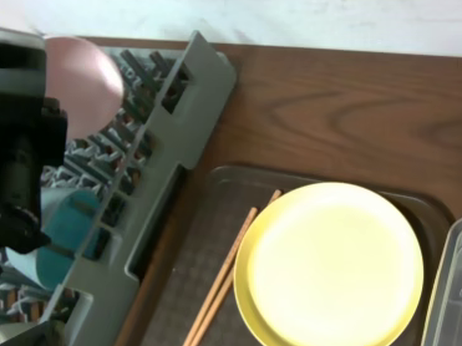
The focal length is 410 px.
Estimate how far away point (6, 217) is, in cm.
30.3
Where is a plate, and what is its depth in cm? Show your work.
Position in the image: (329, 276)
Opposite edges: (234, 275), (422, 275)
Span in the image = 422 - 234 = 188 px
Physical span ~ 18.5 cm
Distance from the camera = focal length * physical span / span in the image = 410 * 18.5 / 188 = 40.3 cm
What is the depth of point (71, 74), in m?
0.43
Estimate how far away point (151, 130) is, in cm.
45.0
